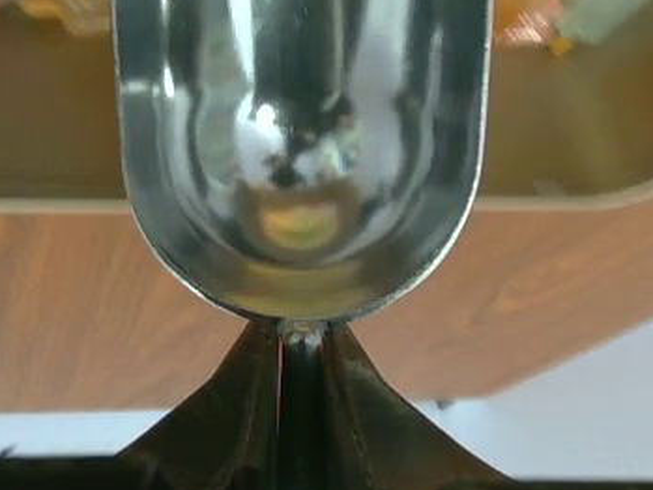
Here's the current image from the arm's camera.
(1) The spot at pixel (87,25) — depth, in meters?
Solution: 0.167 meters.
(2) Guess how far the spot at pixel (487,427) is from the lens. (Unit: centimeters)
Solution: Close to 67.1 centimeters.
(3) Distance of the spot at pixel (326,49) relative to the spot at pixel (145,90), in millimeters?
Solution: Estimated: 27 millimeters.
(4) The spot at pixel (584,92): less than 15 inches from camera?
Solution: Yes.
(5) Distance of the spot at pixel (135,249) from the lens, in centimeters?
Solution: The spot at pixel (135,249) sits about 30.1 centimeters away.
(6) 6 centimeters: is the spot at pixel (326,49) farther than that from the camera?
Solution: Yes.
